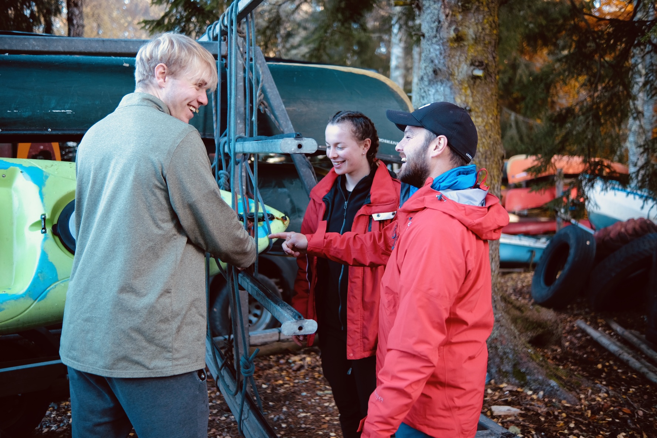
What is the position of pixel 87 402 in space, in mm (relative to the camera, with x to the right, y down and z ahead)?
(-739, 563, 1478)

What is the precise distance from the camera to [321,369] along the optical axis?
4.38 metres

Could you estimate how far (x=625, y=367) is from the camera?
13.6 ft

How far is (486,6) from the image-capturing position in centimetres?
377

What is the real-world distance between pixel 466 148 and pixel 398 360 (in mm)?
786

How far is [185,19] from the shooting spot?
547cm

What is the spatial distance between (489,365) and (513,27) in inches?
176

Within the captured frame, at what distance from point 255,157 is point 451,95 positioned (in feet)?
7.37

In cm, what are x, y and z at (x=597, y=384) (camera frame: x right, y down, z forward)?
(209, 129, 373)

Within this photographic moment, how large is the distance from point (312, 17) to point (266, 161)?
6.77m

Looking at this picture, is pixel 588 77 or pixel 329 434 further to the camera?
pixel 588 77

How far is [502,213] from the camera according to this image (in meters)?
1.61

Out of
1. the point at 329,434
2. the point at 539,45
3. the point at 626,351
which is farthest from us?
the point at 539,45

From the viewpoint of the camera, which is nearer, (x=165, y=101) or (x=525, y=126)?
(x=165, y=101)

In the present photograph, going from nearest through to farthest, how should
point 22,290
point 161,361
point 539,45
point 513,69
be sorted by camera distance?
point 161,361 < point 22,290 < point 539,45 < point 513,69

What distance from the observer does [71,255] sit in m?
2.57

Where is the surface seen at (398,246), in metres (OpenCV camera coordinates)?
(0.23, 0.09, 1.60)

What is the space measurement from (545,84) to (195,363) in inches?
238

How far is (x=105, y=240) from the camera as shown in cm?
136

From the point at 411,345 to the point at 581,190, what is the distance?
15.6ft

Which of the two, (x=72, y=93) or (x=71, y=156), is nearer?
(x=72, y=93)

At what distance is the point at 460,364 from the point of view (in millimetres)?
1483

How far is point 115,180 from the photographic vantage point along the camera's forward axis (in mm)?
1349
